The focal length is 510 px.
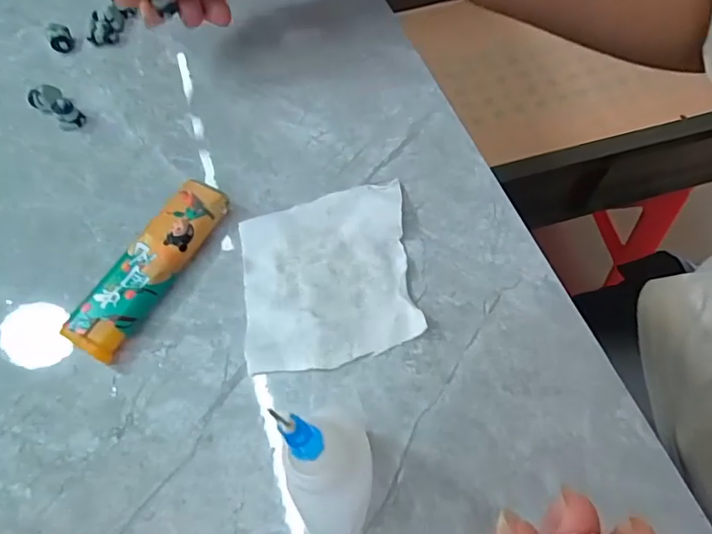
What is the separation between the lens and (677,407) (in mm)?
299

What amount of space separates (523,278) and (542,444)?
0.195ft

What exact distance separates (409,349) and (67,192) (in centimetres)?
16.5

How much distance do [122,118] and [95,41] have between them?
5.9 centimetres

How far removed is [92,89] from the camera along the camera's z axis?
25.5 centimetres

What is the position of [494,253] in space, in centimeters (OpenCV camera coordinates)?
(5.4, -0.5, 19.5)

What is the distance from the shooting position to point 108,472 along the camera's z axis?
16.6cm

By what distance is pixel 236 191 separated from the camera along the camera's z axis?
217 mm

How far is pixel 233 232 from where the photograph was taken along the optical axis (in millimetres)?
206

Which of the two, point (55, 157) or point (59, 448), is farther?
point (55, 157)

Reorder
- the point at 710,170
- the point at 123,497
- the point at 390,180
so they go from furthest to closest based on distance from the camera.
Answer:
1. the point at 710,170
2. the point at 390,180
3. the point at 123,497

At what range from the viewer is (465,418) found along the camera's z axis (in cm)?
16.6

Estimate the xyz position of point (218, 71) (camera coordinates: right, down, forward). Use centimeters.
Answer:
(-6.9, -9.8, 25.3)

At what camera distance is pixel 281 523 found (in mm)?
155

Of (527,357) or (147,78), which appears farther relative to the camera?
(147,78)

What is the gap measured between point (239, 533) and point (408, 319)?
0.285ft

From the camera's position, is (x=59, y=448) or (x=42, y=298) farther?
(x=42, y=298)

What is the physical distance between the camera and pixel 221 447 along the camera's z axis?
167mm

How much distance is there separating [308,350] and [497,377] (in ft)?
0.215

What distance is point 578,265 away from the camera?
1.061 m

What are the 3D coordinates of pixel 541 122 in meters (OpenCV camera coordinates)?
(0.226, -0.177, 0.616)

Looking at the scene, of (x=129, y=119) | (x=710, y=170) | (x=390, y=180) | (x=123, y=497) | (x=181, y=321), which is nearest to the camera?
(x=123, y=497)

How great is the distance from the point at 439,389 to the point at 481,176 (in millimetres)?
93
